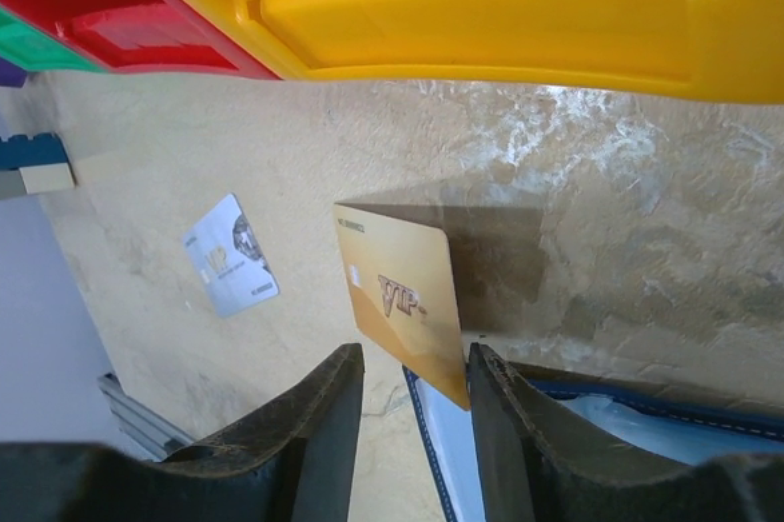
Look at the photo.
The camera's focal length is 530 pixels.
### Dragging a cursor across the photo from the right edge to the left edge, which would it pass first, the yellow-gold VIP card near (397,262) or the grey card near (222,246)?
the yellow-gold VIP card

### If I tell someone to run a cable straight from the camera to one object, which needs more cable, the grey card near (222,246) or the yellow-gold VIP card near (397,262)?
the grey card

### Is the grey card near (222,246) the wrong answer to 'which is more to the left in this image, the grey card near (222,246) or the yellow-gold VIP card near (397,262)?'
no

